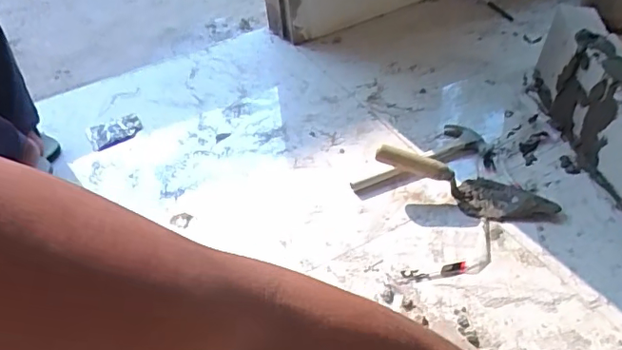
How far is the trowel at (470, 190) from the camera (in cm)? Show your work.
Edges: (375, 156), (553, 216)
Physical size ≈ 33.0 cm
Apparent size = √((553 - 375)² + (216 - 156)²) = 188 px
Focal length ≈ 530 px
Depth = focal length × physical size / apparent size = 530 × 33.0 / 188 = 93.0 cm
